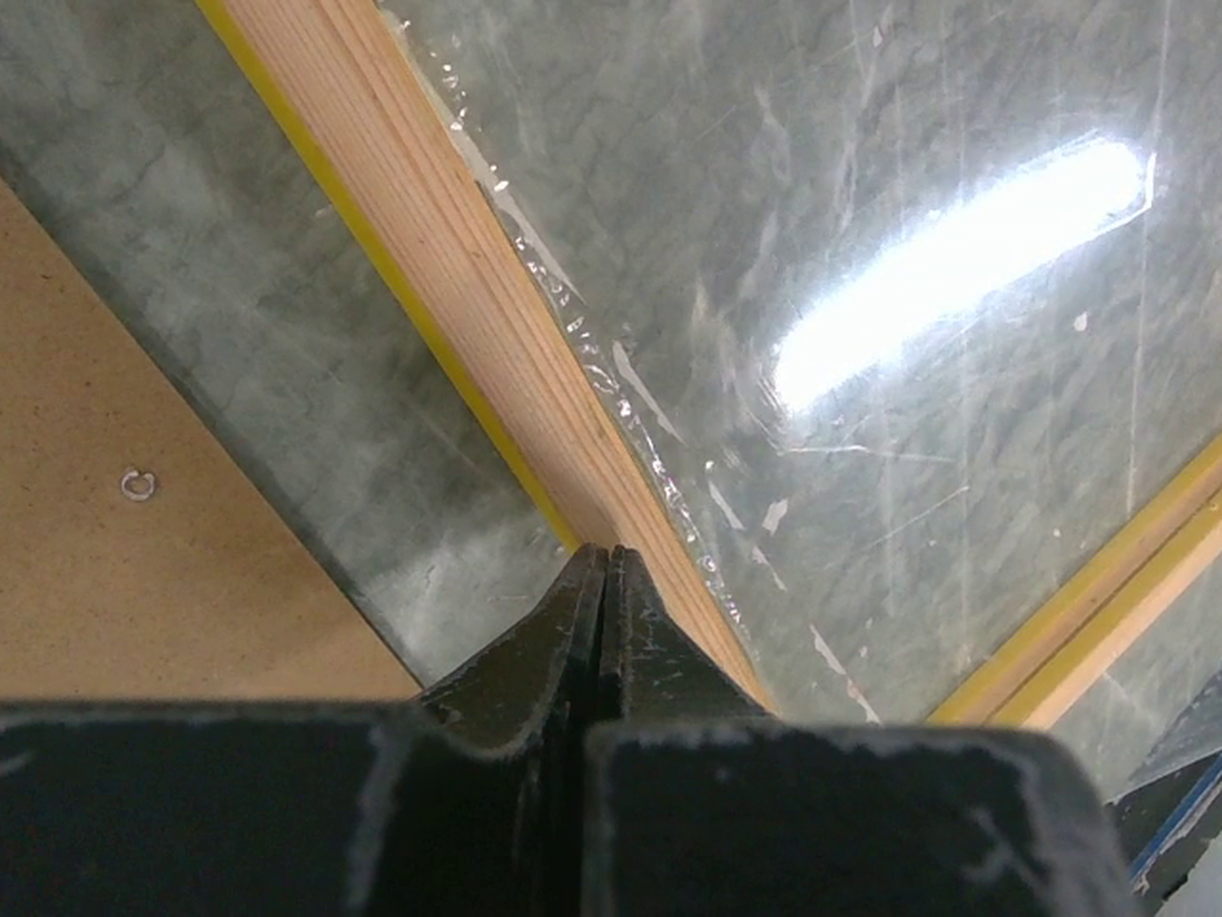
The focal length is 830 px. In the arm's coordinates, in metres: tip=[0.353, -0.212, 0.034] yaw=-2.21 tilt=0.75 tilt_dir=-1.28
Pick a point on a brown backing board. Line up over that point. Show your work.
Brown backing board: pixel (31, 587)
Going straight down, the gripper lands at: (577, 532)
Offset right in the picture: about -0.088 m
Offset up in the picture: about 0.007 m (measured in the arm's xy plane; from this camera angle, the point appears below the landing spot)
Picture right, in the arm's axes = (cos(yaw), sin(yaw)) = (cos(-2.21), sin(-2.21)) = (-0.597, -0.803)
Picture up, in the arm's axes = (-sin(yaw), cos(yaw)) = (0.803, -0.597)
Move = offset right * picture right + offset up * picture up = -0.088 * (-0.597, -0.803) + 0.007 * (0.803, -0.597) = (0.058, 0.066) m
Goal = tip + move = (0.353, -0.212) + (0.058, 0.066) = (0.411, -0.146) m
Length of the move = sqrt(0.058^2 + 0.066^2) = 0.088 m
Lined up to begin with (within 0.02 m)? 0.088 >= 0.02, so no
